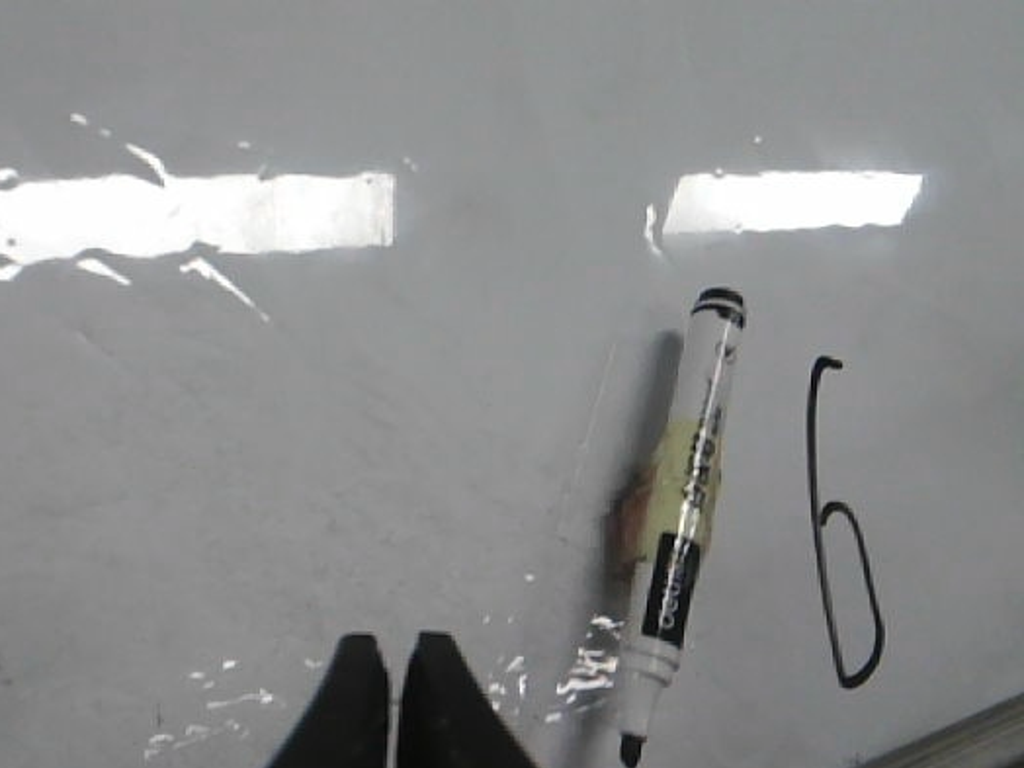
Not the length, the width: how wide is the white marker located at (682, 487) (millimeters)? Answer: 17 millimeters.
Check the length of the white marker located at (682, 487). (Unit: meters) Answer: 0.142 meters.
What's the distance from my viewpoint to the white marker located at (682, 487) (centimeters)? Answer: 26.9 centimeters.
